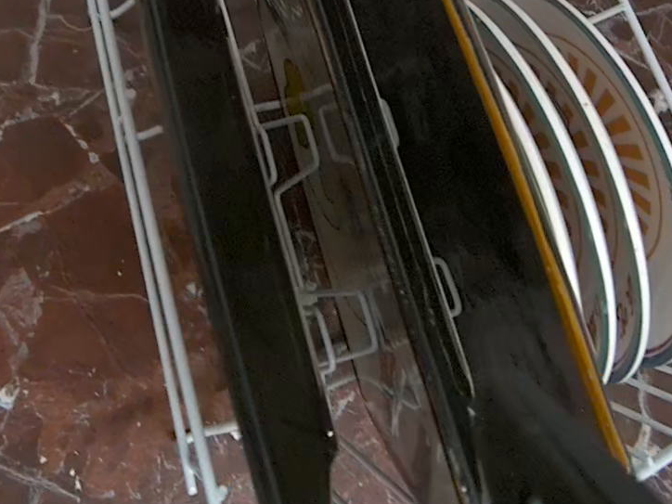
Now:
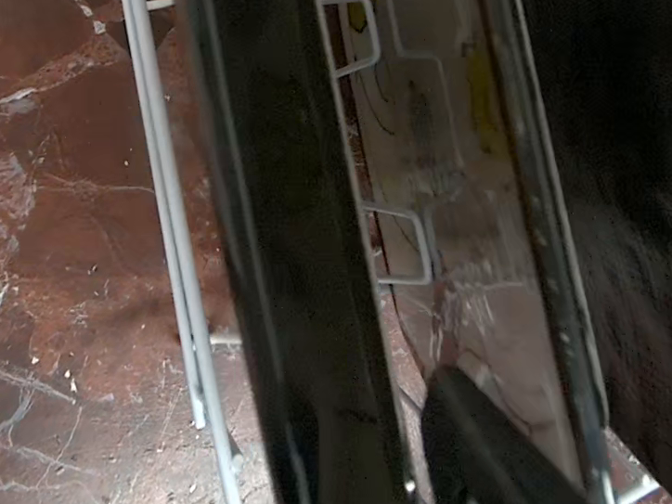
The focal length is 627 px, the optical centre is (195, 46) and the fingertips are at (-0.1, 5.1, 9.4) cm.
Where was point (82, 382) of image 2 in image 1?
[85, 480]
